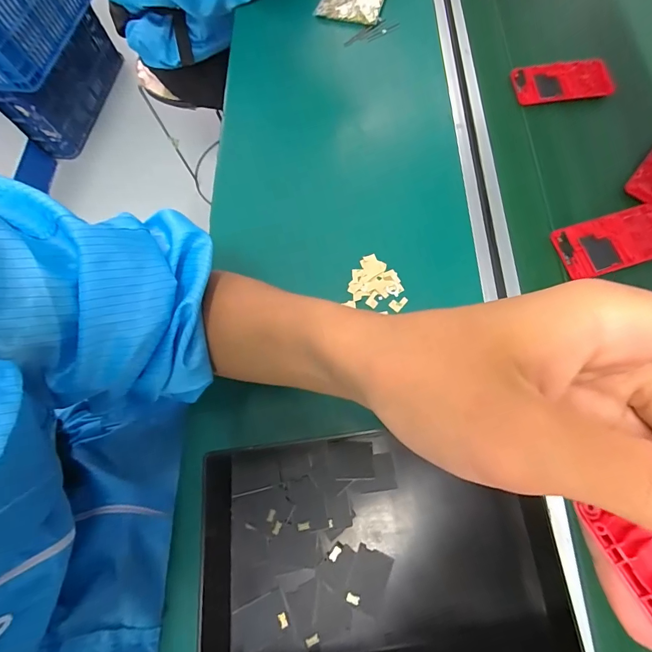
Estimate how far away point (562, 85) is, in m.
0.51
